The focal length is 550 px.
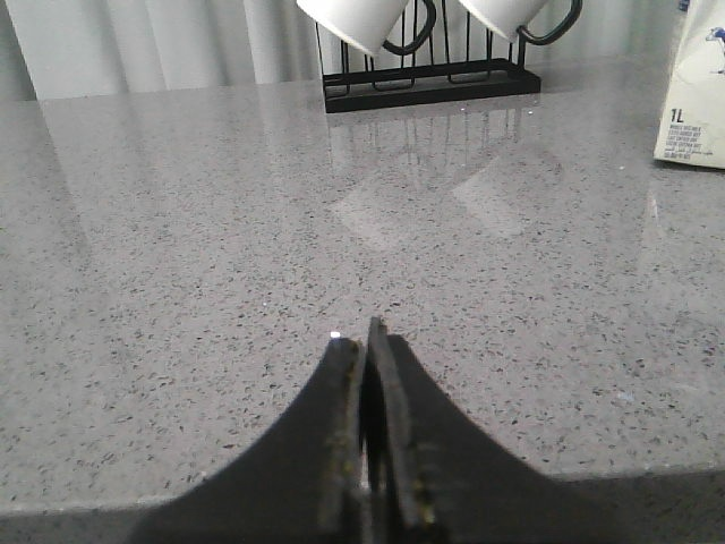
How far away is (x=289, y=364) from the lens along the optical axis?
22.7 centimetres

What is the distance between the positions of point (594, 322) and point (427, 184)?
17.6 cm

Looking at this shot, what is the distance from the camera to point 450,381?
0.692 feet

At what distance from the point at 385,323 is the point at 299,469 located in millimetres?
179

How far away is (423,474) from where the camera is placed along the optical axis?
0.067 meters

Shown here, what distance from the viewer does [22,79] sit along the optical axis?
749mm

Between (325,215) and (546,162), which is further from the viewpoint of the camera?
(546,162)

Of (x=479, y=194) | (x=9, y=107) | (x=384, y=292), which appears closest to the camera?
(x=384, y=292)

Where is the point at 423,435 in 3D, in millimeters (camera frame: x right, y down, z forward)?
(8, 26, 77)

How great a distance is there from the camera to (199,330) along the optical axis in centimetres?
25.3

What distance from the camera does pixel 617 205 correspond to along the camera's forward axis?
0.332m

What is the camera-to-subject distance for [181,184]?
0.424 meters

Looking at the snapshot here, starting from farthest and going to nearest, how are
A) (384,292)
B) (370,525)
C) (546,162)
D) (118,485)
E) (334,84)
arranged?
(334,84) → (546,162) → (384,292) → (118,485) → (370,525)

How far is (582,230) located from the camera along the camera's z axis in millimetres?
308

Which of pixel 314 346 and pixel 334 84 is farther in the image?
pixel 334 84

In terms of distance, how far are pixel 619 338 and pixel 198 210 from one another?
0.886 ft

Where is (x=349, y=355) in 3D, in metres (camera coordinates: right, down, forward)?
(-0.003, 0.021, 0.108)

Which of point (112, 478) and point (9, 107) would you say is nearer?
point (112, 478)

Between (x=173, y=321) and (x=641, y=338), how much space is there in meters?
0.204

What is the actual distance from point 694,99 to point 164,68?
0.626 metres

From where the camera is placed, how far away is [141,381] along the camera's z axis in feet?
0.740

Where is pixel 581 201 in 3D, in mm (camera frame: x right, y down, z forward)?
(134, -28, 342)

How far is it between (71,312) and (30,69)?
0.606 m
